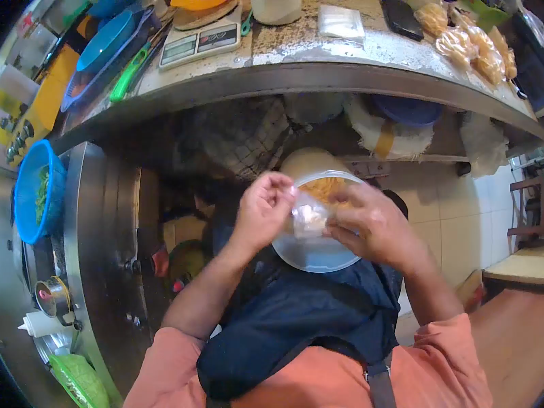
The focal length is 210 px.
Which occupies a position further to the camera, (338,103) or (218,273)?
(338,103)

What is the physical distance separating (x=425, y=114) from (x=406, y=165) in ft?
1.61

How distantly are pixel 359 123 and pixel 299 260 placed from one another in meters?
0.43

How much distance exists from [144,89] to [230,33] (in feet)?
0.58

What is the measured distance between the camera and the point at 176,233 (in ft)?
3.43

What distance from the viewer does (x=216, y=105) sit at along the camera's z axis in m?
0.58

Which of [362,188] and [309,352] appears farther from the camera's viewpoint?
[362,188]

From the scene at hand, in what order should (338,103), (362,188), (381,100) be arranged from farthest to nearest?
(338,103) → (381,100) → (362,188)

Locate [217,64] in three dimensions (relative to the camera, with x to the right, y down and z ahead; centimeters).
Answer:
(-8.8, -21.7, 26.8)

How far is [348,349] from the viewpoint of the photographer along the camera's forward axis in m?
0.19

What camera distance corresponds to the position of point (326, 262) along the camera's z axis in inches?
18.38

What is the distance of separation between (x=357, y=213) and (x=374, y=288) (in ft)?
0.90

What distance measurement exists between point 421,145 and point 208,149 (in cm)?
65.3

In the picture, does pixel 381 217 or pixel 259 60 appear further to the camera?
pixel 259 60

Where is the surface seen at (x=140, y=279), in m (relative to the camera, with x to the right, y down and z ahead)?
(-0.361, 0.205, 0.466)

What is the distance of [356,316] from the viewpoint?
0.27 metres

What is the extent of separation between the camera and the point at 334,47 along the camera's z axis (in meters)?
0.26

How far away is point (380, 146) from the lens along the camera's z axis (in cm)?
55.8

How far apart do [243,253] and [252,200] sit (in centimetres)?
7.6

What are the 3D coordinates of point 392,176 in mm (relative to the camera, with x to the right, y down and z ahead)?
(606, -139, 931)

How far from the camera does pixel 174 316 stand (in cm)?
30.3

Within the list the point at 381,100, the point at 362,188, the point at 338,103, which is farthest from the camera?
the point at 338,103

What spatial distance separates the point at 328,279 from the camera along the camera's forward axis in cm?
43.0
